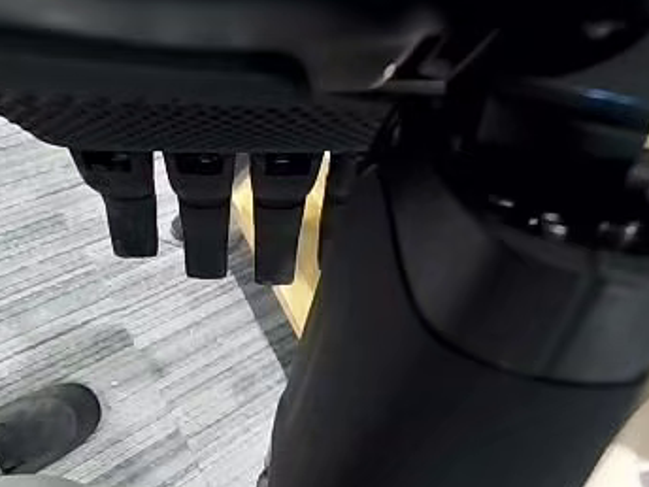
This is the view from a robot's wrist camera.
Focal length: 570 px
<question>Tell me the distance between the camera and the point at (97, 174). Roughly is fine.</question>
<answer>That's 0.13 metres.</answer>
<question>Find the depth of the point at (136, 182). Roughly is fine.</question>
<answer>Around 0.14 metres.</answer>
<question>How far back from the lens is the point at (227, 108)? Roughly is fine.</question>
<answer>About 0.08 metres from the camera.</answer>
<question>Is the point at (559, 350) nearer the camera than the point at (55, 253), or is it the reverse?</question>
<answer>The point at (559, 350) is closer to the camera.</answer>
